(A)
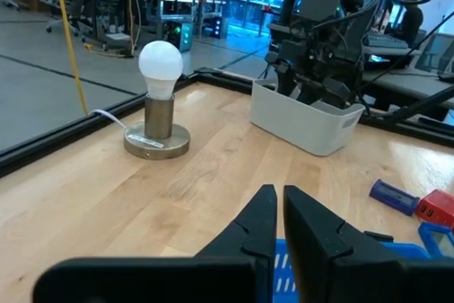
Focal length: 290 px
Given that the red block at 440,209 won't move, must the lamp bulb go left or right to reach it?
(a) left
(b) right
(b) right

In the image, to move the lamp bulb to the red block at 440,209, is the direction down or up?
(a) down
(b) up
(a) down

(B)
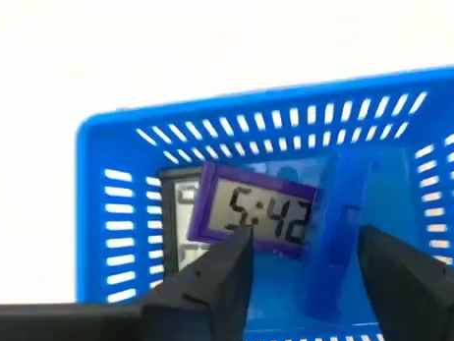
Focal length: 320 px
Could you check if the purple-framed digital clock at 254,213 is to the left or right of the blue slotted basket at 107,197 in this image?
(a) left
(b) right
(b) right

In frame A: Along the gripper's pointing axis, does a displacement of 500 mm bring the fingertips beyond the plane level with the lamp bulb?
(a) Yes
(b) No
(a) Yes

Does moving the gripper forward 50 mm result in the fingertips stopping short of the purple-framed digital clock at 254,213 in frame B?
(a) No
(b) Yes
(a) No

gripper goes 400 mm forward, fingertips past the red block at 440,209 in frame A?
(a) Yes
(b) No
(a) Yes

